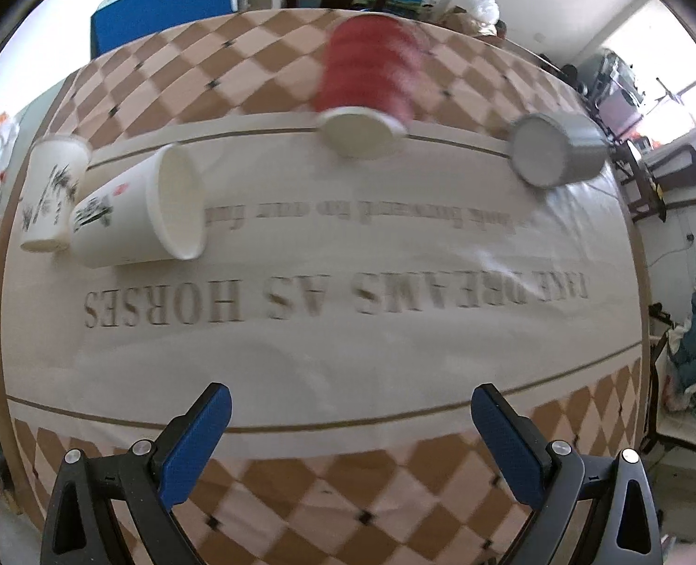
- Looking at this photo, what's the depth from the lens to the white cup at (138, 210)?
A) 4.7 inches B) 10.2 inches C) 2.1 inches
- A
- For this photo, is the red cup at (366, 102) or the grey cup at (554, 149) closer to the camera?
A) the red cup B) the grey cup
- A
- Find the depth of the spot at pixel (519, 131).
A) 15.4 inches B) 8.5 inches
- B
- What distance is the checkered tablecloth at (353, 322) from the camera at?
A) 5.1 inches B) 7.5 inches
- B
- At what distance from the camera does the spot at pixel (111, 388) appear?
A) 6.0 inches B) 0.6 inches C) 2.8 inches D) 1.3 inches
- A
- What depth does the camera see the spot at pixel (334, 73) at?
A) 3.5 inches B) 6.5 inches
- B
